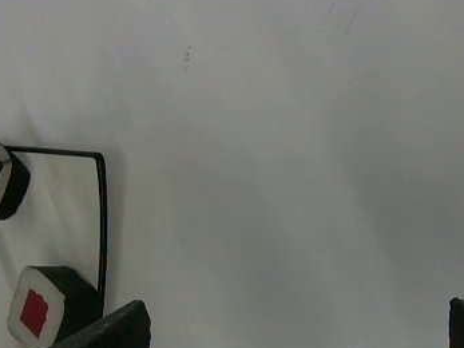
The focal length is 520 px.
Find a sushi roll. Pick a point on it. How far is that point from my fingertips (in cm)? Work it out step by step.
Where the fingertips would meet: pixel (295, 312), depth ≈ 14.9 cm
Sushi roll: pixel (56, 304), depth ≈ 27.3 cm
Forward = object depth − fingertip depth = 27.3 − 14.9 = 12.4 cm
Right of the fingertips ≈ -12.7 cm
Down from the fingertips ≈ 1.3 cm
Straight-line distance = √(forward² + right² + down²) = √(12.4² + (-12.7)² + 1.3²) = 17.8 cm
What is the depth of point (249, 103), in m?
0.28
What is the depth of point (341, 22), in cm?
26.7
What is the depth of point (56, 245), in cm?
31.2
